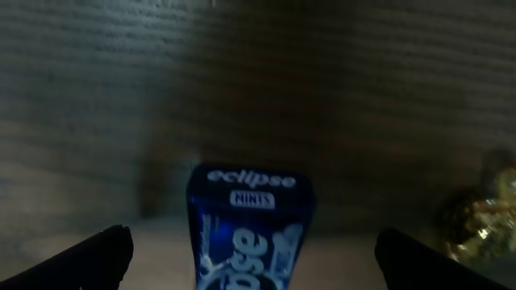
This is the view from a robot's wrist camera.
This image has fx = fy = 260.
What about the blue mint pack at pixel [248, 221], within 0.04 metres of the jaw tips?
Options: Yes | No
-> Yes
